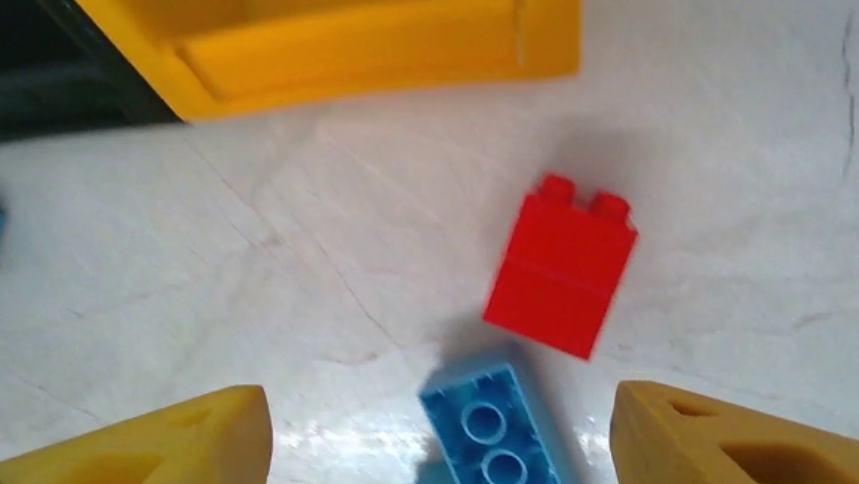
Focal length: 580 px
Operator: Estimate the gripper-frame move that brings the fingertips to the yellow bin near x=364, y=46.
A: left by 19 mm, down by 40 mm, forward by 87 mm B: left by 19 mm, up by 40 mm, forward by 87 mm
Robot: B
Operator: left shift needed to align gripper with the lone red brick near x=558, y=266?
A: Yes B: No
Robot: B
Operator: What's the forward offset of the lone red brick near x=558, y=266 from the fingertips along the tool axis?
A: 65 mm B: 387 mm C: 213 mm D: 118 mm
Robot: A
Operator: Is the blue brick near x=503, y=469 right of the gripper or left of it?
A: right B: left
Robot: A
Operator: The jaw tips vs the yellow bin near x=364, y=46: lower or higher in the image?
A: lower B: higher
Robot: A
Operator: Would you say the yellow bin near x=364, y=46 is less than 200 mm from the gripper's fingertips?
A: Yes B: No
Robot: A
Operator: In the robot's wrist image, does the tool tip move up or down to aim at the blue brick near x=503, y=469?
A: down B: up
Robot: A
